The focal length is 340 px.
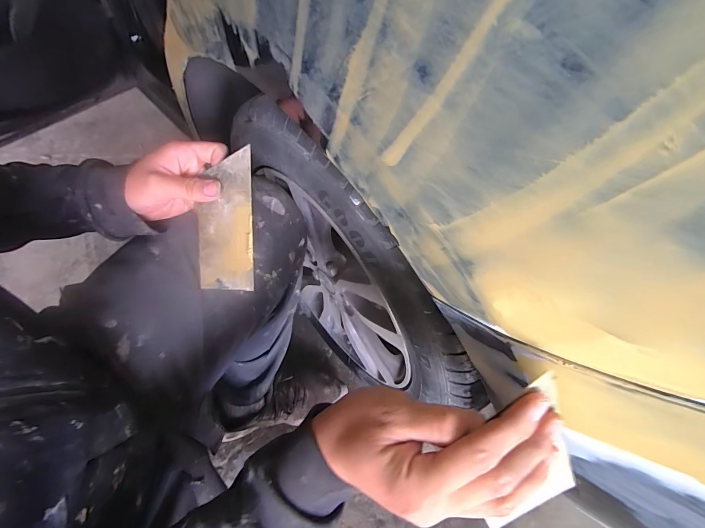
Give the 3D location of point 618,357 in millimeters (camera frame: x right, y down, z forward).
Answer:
(140, 49, 180)

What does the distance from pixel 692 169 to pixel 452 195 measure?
0.096 metres

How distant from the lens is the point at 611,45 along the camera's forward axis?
118 mm

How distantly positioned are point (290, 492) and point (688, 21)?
12.17 inches

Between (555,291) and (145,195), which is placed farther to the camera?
(145,195)

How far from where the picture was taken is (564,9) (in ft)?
0.399

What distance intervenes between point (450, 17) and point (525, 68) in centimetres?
4.0

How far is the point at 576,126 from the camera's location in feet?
0.447

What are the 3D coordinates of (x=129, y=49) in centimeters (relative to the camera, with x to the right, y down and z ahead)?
(-71.8, -68.9, 110.4)

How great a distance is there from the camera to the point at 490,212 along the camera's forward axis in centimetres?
18.2

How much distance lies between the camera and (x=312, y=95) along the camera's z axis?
236 mm

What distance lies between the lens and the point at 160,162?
352 mm

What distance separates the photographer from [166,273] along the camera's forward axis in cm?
40.5

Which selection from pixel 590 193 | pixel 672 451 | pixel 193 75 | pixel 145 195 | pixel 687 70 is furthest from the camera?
pixel 193 75

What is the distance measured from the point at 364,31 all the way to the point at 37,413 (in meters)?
0.290

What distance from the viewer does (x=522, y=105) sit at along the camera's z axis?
14.5 cm

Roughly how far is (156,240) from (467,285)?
1.209 ft

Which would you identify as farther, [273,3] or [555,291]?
[273,3]

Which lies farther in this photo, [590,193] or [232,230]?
[232,230]

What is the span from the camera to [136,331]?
406 mm

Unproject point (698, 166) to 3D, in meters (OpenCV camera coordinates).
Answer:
(0.119, -0.034, 0.118)

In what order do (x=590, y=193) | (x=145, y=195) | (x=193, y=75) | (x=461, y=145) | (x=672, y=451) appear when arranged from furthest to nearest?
(x=193, y=75) > (x=145, y=195) > (x=672, y=451) > (x=461, y=145) > (x=590, y=193)

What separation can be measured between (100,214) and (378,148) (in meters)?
0.327
